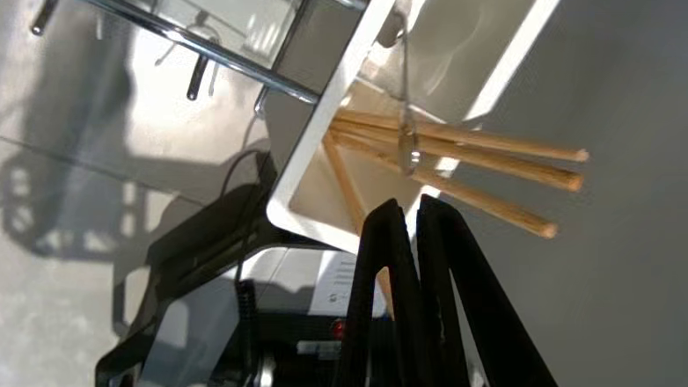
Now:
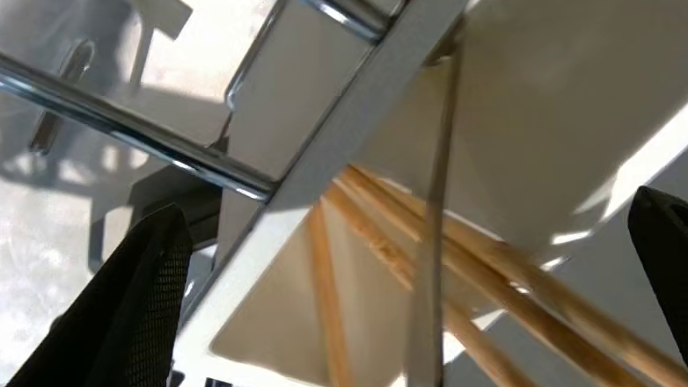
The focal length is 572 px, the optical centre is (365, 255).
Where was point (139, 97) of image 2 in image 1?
[150, 168]
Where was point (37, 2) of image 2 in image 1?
[64, 99]
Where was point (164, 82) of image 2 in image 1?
[171, 152]
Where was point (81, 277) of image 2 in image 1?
[106, 340]
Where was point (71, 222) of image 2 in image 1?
[96, 287]
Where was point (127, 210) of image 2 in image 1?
[145, 270]
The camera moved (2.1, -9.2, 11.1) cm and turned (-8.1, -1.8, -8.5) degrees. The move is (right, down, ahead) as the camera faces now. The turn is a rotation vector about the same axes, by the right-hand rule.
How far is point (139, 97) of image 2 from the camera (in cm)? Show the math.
Same point in image 1: (150, 168)
Lens distortion: small
Without the rotation = (150, 168) rotated by (8.1, 1.8, 8.5) degrees = (185, 54)
Parallax in x = 185 - 139 = 46 px
Pixels from centre = 185 - 365 = -180 px
Depth = (focal length * move right - pixels from centre * move ahead) / parallax = (572 * 2.1 - (-180) * 11.1) / 46 = (1201.2 - (-1998)) / 46 = 3199.2 / 46 = 69.5 cm
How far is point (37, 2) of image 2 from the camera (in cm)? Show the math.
Same point in image 1: (64, 99)
Lens distortion: small
Without the rotation = (64, 99) rotated by (8.1, 1.8, 8.5) degrees = (104, -33)
Parallax in x = 104 - 37 = 67 px
Pixels from centre = 104 - 365 = -261 px
Depth = (focal length * move right - pixels from centre * move ahead) / parallax = (572 * 2.1 - (-261) * 11.1) / 67 = (1201.2 - (-2897.1)) / 67 = 4098.3 / 67 = 61.2 cm
